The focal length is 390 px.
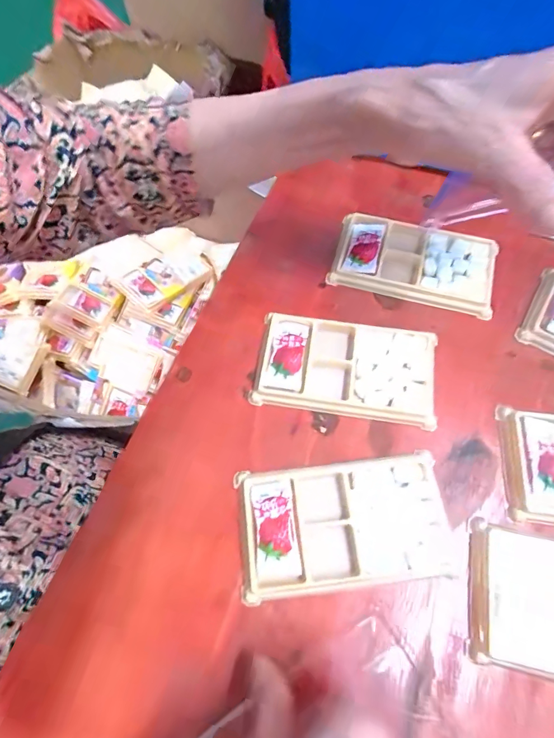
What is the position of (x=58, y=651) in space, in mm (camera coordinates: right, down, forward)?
(-135, 174, 239)

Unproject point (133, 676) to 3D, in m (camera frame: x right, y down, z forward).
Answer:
(-0.083, 0.178, 0.224)

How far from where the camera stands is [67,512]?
0.942 ft

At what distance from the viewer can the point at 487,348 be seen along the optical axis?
1.028 feet

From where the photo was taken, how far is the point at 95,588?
9.96 inches

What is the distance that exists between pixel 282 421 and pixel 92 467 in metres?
0.178

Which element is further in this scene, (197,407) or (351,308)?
(351,308)

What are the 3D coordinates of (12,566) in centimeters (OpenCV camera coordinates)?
(-16.1, 12.1, 23.7)

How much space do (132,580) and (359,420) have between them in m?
0.187

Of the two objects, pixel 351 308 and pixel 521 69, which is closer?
pixel 521 69

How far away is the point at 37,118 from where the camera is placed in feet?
0.727

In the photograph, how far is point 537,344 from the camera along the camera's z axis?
1.014ft

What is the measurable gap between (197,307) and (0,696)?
46.4 cm

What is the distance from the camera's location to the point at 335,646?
229 mm

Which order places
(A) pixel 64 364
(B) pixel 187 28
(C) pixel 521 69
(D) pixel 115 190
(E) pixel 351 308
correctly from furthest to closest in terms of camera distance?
1. (B) pixel 187 28
2. (A) pixel 64 364
3. (E) pixel 351 308
4. (D) pixel 115 190
5. (C) pixel 521 69

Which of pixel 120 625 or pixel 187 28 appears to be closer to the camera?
pixel 120 625

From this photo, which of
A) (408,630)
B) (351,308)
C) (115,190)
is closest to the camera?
(408,630)

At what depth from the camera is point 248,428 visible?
0.953ft

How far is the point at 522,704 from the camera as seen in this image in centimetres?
22.3

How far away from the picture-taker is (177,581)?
24.7cm

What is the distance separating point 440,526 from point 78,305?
52.8 centimetres

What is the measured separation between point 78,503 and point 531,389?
35.7 centimetres

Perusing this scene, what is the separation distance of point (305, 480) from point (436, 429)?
10.6 cm
